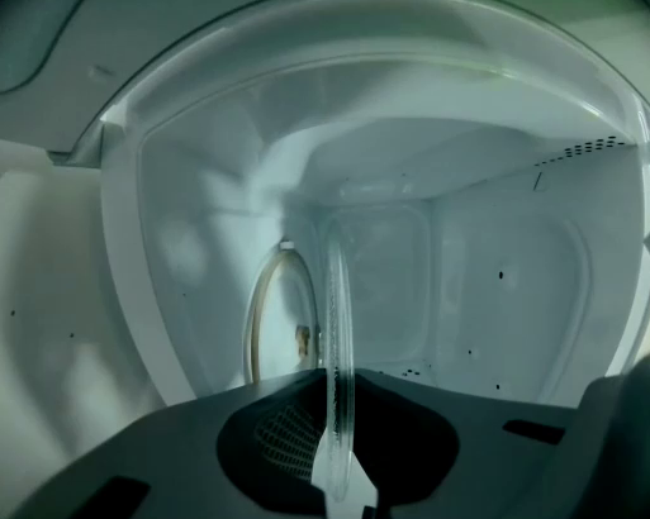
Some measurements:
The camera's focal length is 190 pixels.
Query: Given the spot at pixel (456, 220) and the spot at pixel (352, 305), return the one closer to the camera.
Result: the spot at pixel (456, 220)
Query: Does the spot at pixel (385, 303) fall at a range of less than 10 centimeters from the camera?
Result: no
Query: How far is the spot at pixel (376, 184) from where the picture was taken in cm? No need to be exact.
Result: 21 centimeters
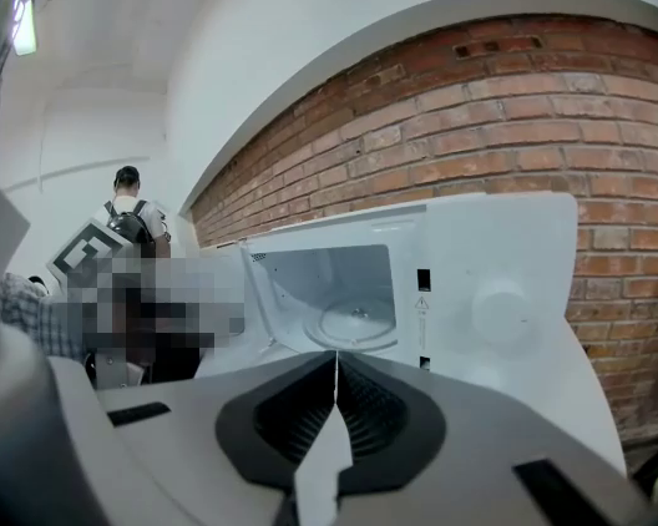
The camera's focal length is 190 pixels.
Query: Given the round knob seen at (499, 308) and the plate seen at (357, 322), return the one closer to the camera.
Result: the round knob
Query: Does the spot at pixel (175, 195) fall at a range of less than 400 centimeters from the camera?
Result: yes
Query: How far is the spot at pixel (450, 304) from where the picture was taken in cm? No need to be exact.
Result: 13 centimeters
